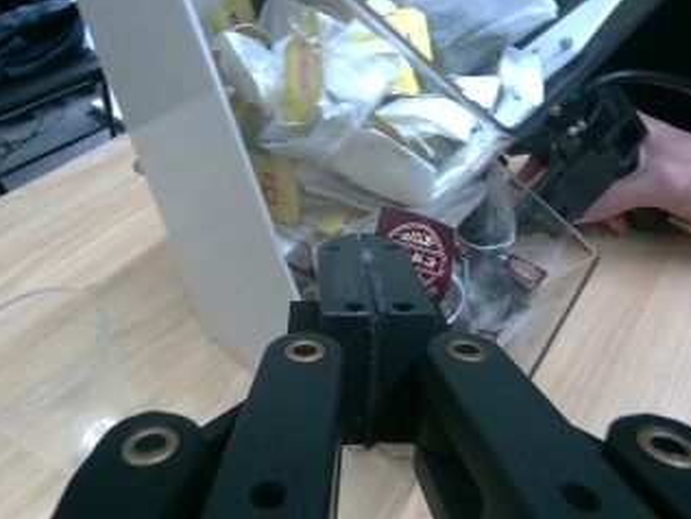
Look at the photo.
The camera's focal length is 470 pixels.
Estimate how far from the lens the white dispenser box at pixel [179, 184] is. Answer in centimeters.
20.5
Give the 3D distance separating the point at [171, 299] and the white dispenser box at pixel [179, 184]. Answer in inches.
6.2
